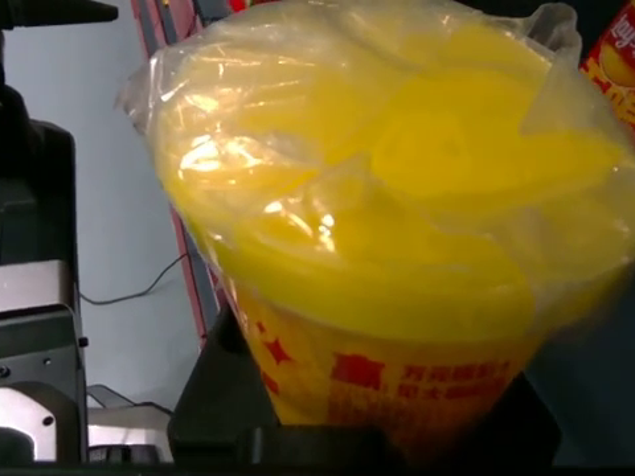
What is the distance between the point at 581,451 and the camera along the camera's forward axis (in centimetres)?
25.0

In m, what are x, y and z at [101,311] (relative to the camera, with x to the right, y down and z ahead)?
(-0.588, 0.199, 1.151)

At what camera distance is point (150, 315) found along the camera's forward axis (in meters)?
1.152

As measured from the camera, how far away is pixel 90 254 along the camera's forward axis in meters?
1.216

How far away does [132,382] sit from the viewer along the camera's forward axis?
106.0cm

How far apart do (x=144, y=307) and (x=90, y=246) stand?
25.9 centimetres

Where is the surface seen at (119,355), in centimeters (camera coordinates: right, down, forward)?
(-51.1, 30.2, 109.5)

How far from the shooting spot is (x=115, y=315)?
114.8 centimetres

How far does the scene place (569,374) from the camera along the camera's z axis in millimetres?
276

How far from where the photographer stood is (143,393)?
1054 millimetres

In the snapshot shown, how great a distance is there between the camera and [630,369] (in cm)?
28.6

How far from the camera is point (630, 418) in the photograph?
265mm

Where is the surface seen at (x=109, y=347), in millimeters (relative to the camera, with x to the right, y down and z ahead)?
(-543, 284, 1104)
